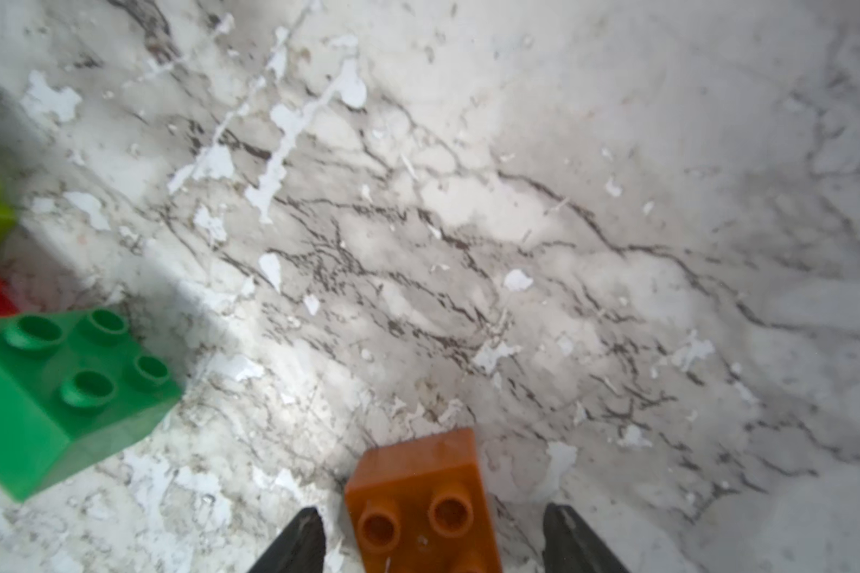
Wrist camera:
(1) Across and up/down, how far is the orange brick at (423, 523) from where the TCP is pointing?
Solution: Left by 1 mm and up by 13 mm.
